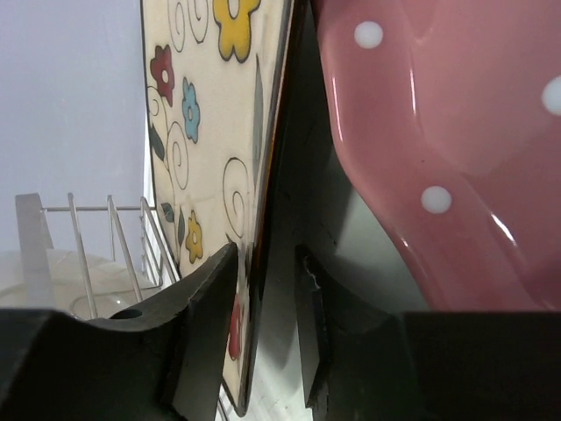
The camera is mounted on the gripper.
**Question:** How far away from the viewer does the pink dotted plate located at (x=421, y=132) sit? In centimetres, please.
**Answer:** Roughly 7.8cm.

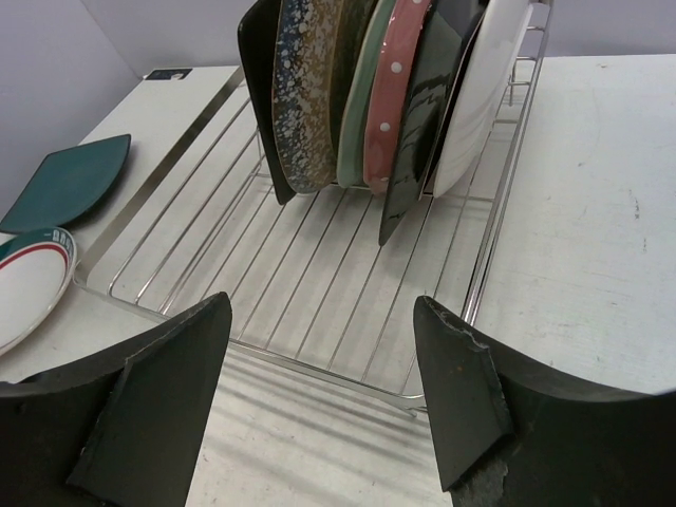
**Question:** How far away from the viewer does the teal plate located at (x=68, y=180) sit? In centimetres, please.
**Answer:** Roughly 62.1cm.

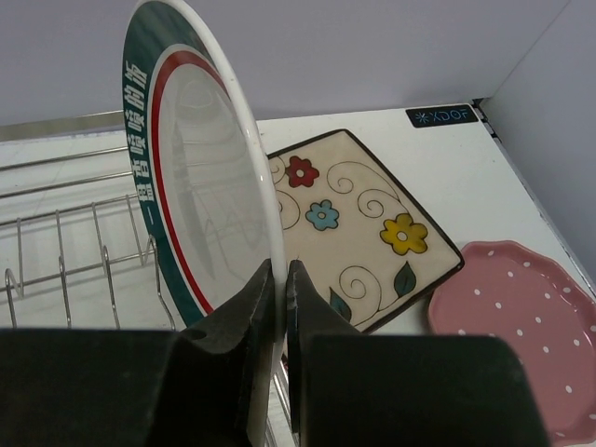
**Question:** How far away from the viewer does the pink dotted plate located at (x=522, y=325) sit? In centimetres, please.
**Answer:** Roughly 36.8cm.

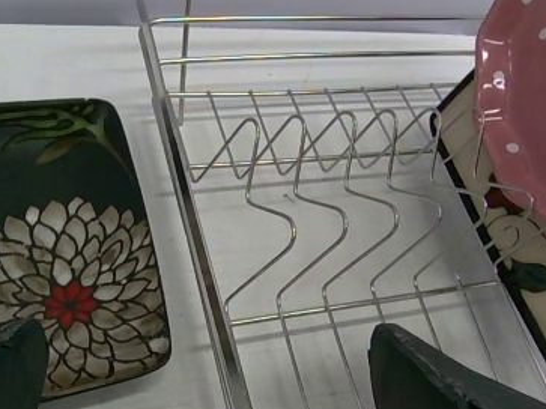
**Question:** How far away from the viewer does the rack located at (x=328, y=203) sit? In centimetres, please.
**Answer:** Roughly 41.7cm.

